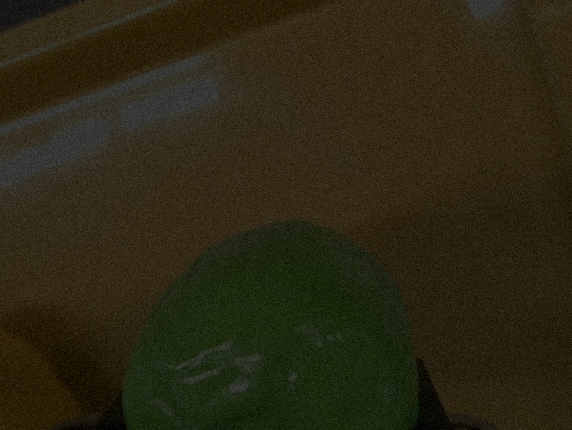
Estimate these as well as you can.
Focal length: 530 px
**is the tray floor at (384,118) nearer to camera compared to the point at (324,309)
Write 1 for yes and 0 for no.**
0

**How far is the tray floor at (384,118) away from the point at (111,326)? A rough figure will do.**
~150 mm.

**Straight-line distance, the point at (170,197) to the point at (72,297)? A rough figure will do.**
~64 mm.

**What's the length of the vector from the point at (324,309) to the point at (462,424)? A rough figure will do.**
~39 mm.

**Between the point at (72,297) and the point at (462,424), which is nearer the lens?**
The point at (462,424).

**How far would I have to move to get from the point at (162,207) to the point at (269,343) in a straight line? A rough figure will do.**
~133 mm.

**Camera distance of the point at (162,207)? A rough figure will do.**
~232 mm.

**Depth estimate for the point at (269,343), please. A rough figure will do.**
~112 mm.

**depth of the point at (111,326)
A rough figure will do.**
~240 mm.

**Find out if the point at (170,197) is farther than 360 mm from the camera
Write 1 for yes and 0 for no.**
0

